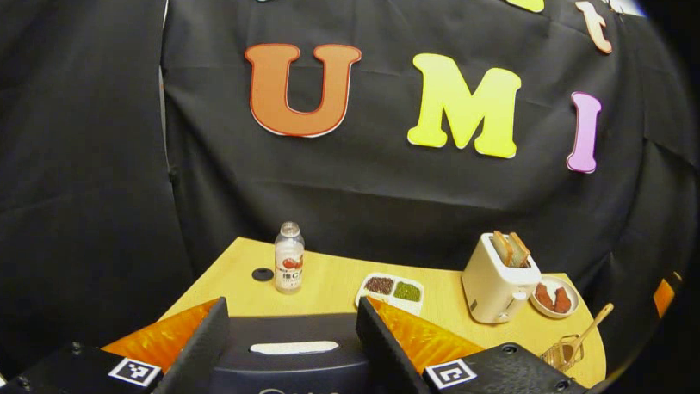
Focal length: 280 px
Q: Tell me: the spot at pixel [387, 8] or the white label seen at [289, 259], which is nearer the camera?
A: the white label seen at [289, 259]
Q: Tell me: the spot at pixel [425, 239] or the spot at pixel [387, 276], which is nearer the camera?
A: the spot at pixel [387, 276]
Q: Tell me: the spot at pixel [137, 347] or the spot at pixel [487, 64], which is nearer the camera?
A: the spot at pixel [137, 347]
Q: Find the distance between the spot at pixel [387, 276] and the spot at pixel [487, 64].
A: about 69.0 centimeters
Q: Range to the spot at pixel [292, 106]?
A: about 69.7 centimeters
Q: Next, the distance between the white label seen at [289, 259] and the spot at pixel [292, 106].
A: about 46.4 centimeters
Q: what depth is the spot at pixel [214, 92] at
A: about 64.8 centimeters
